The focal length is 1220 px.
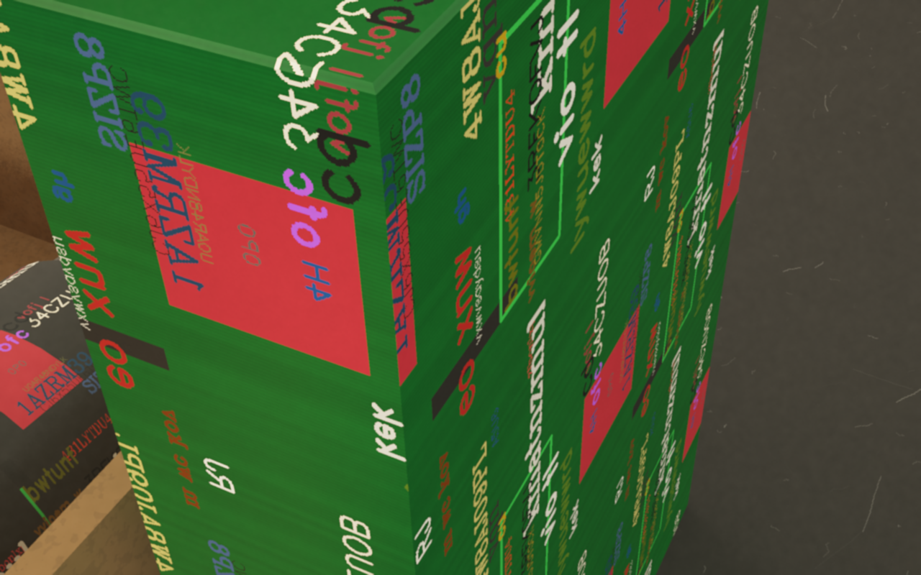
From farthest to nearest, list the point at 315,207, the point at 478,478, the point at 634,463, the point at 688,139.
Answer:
the point at 634,463
the point at 688,139
the point at 478,478
the point at 315,207

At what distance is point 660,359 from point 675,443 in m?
0.068

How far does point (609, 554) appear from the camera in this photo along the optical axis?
1.037 ft

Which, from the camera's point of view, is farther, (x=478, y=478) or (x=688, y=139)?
(x=688, y=139)

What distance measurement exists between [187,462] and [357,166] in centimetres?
7.7

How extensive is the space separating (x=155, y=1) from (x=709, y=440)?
348mm

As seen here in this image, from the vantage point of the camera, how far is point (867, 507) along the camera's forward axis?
16.73 inches

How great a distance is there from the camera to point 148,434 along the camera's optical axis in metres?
0.189

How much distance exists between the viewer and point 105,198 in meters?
0.156

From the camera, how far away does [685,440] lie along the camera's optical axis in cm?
37.9

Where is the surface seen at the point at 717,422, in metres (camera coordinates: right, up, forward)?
(0.096, -0.051, 0.456)

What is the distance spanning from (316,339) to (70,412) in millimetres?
155

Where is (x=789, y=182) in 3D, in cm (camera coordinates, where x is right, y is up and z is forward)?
(15.3, 4.9, 56.5)

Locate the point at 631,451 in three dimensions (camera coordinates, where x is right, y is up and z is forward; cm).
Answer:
(4.3, -4.1, 30.3)

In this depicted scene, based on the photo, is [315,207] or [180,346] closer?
[315,207]

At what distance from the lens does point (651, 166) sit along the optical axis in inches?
9.34

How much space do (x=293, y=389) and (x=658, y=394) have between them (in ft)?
0.556

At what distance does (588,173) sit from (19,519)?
154mm

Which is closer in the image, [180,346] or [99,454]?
[180,346]

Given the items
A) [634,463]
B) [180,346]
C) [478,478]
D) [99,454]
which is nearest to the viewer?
[180,346]

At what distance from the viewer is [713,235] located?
32.0 centimetres

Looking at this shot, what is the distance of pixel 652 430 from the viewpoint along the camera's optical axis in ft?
1.057

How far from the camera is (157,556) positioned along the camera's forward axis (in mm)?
215
